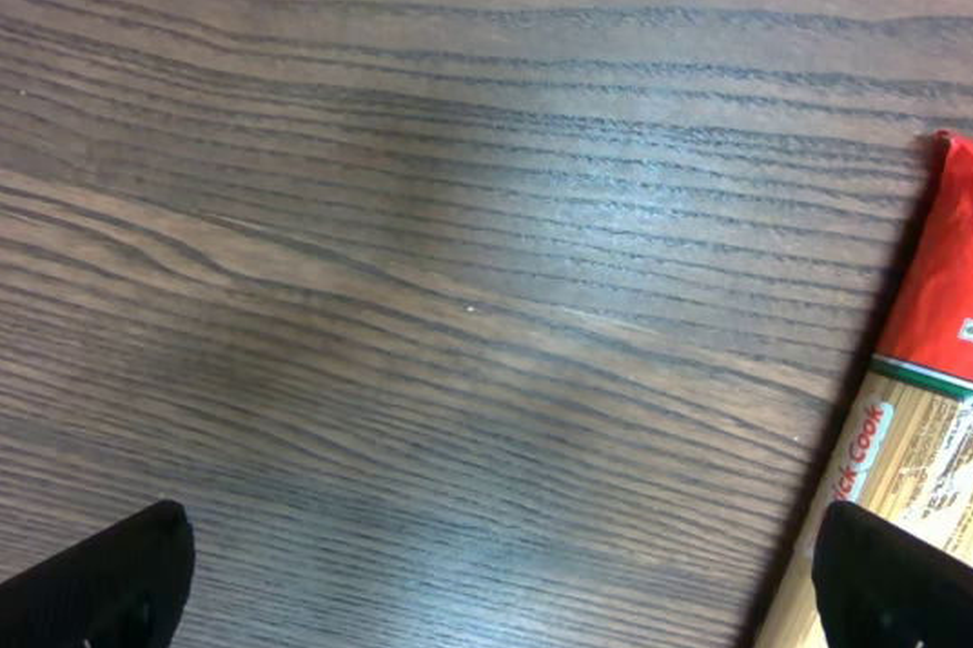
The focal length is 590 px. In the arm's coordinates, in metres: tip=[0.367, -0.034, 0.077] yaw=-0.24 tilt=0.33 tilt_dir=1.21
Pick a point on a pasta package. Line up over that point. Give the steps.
Pasta package: at (953, 451)
Where the gripper would land: (480, 401)
Offset right in the image ≈ 0.135 m
Offset up in the image ≈ -0.008 m
Image right, in the arm's axes = (cos(yaw), sin(yaw)) = (cos(-0.24), sin(-0.24)) = (0.971, -0.238)
Image up, in the arm's axes = (-sin(yaw), cos(yaw)) = (0.238, 0.971)
Move = offset right × image right + offset up × image up = 0.135 × (0.971, -0.238) + (-0.008) × (0.238, 0.971) = (0.129, -0.040) m
Target = tip + move = (0.367, -0.034) + (0.129, -0.040) = (0.496, -0.074) m
Distance to move = √(0.129² + (-0.040)²) = 0.135 m
Lined up already (within 0.02 m)? 0.135 ≥ 0.02, so no
